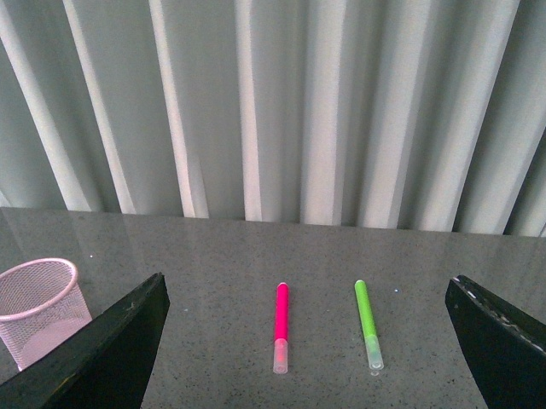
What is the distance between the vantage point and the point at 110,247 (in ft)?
1.919

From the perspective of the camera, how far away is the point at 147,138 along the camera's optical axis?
62.3 cm

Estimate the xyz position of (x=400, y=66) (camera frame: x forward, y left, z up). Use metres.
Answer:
(0.498, -0.188, 0.211)

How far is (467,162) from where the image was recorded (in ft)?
1.814

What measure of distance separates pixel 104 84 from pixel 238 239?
0.333 m

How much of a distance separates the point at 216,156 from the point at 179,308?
0.292 meters

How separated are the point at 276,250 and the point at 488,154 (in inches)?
15.29

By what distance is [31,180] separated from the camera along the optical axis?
27.60 inches

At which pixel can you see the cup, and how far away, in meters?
(42, 308), 0.315 meters

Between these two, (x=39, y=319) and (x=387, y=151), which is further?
(x=387, y=151)

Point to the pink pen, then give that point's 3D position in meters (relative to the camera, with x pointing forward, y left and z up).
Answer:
(281, 336), at (0.402, -0.009, -0.152)

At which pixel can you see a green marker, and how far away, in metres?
(368,335), 0.405 metres

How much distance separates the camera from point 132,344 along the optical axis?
0.080m

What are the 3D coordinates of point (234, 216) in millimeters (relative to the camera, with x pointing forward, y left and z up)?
(708, 82, -17)

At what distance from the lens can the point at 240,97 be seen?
53.7 cm

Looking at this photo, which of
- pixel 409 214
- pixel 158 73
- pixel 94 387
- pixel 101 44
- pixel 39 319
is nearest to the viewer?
pixel 94 387

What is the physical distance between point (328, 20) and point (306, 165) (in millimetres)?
232

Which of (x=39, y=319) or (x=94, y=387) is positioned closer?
(x=94, y=387)

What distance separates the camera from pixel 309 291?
48.6 centimetres

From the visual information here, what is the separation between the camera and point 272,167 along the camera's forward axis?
61.3cm
